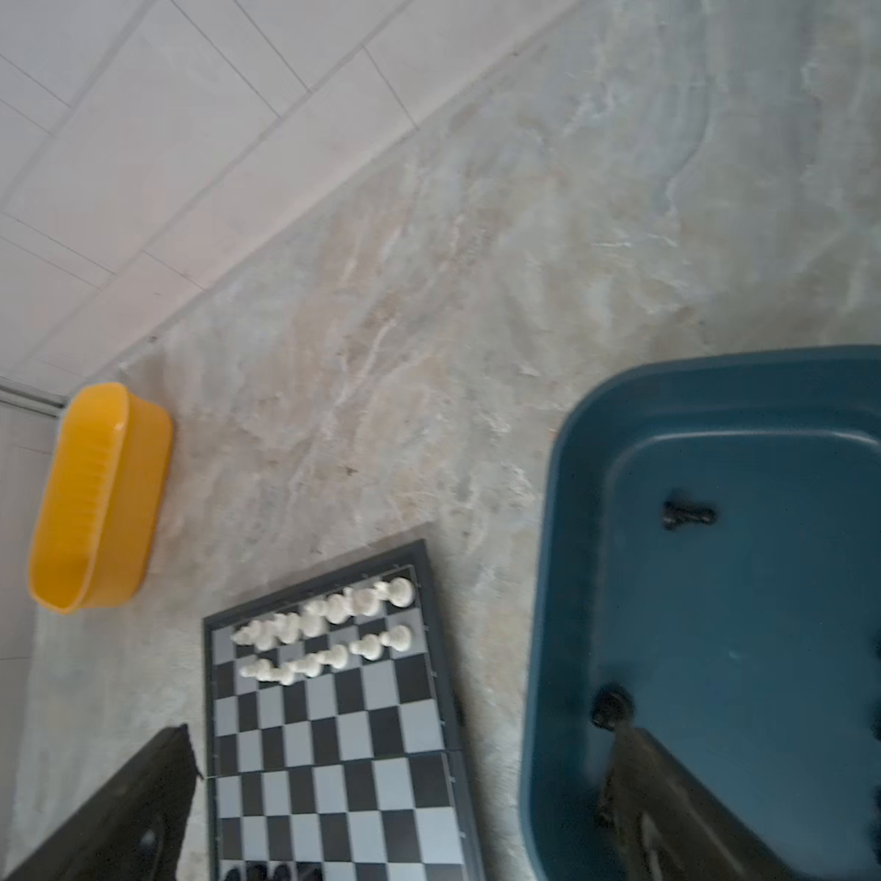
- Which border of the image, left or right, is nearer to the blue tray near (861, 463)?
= right
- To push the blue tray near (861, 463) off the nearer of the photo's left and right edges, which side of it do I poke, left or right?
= left
